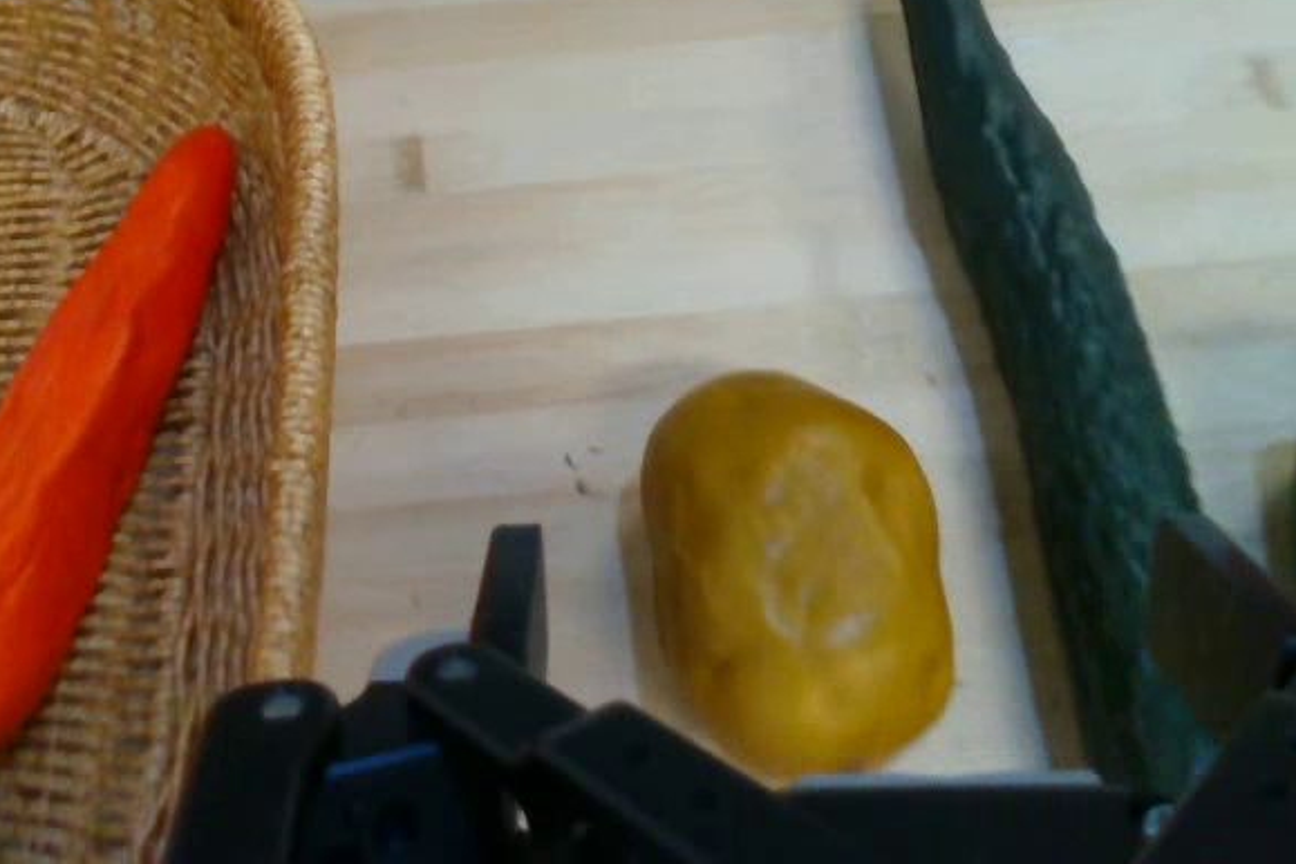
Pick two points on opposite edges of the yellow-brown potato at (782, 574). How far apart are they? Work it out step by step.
True size ≈ 6.1 cm
Edge pixels: (653, 593), (938, 552)
Size in pixels = sqrt((938 - 653)^2 + (593 - 552)^2) = 288 px
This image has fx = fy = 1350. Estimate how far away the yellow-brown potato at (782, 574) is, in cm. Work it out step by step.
Depth = focal length * true size / size in pixels = 1350 * 6.1 / 288 = 28.6 cm
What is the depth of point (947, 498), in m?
0.34
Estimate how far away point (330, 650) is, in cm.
32.2
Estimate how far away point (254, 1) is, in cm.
32.1
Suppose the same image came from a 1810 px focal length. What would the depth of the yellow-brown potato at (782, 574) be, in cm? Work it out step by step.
Depth = focal length * true size / size in pixels = 1810 * 6.1 / 288 = 38.3 cm
